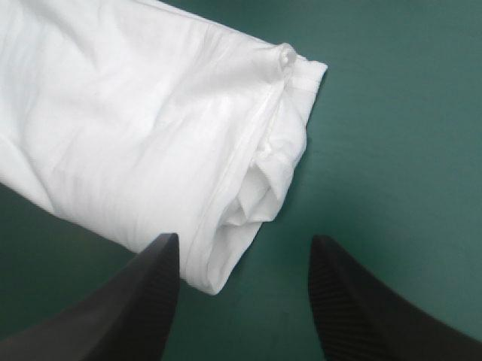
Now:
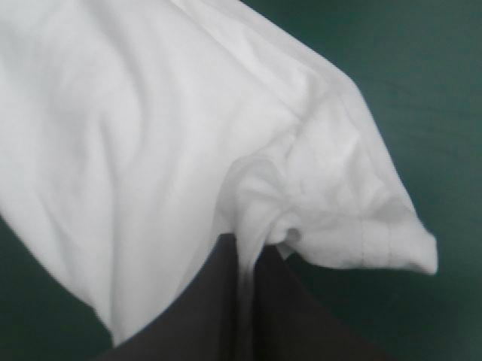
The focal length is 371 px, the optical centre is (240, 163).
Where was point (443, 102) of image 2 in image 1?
[259, 31]
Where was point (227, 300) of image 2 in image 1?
on the gripper
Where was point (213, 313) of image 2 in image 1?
on the gripper
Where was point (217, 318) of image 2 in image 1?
on the gripper
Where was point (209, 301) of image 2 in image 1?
on the gripper
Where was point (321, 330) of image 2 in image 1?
on the gripper
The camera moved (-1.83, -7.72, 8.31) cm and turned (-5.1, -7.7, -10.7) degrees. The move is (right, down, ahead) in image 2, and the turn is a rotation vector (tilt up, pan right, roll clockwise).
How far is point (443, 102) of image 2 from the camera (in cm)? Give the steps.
Same point in image 1: (259, 31)
Lens distortion: small
Corrected for the turn = (259, 31) rotated by (5.1, 7.7, 10.7) degrees = (340, 0)
Parallax in x = 340 - 443 = -103 px
Pixels from centre = 340 - 240 = 100 px
Depth = (focal length * move right - pixels from centre * move ahead) / parallax = (371 * (-1.83) - 100 * 8.31) / (-103) = (-678.93 - 831) / (-103) = -1509.93 / (-103) = 14.7 cm
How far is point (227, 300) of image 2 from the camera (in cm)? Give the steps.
Same point in image 1: it moves with the camera, so can't triangulate
Estimated depth ~ 8.3 cm
